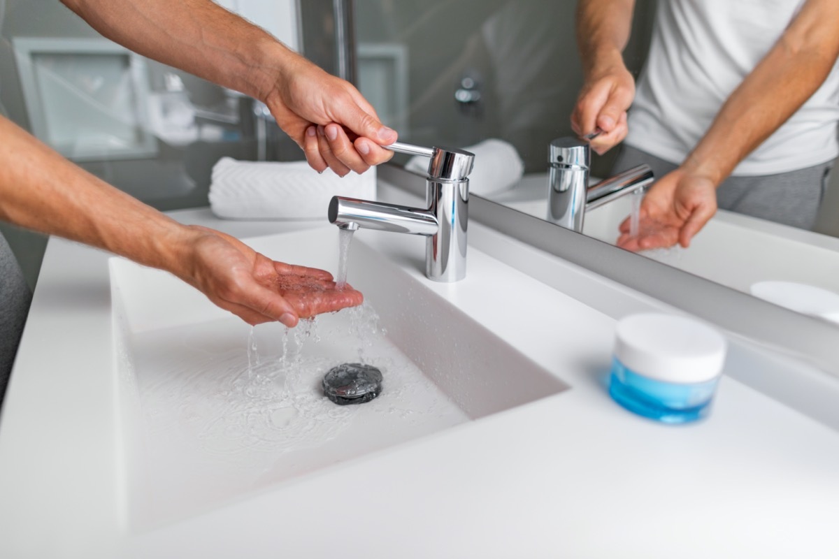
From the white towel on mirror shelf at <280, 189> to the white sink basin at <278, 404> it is 14.0 inches.
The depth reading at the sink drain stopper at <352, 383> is 33.4 inches.
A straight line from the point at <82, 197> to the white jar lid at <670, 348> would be 18.6 inches long.
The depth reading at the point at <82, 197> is 27.1 inches.
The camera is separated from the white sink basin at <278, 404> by 32.7 inches.
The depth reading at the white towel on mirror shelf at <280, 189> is 42.9 inches.
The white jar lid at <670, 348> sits 23.7 inches from the camera.
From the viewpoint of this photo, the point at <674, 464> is 23.6 inches away.
